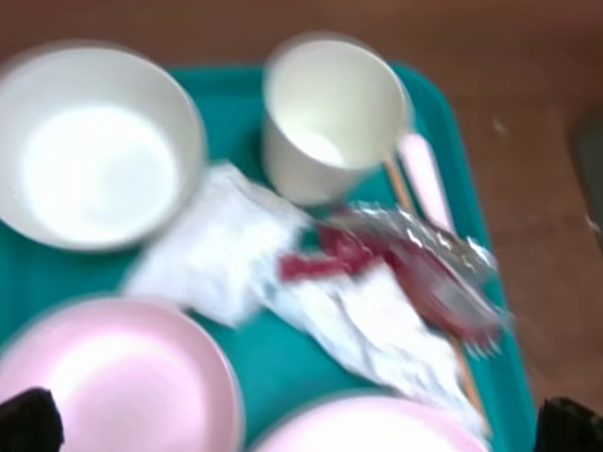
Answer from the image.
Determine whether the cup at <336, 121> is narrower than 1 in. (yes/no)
No
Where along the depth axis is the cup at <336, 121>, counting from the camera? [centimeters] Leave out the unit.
31.5
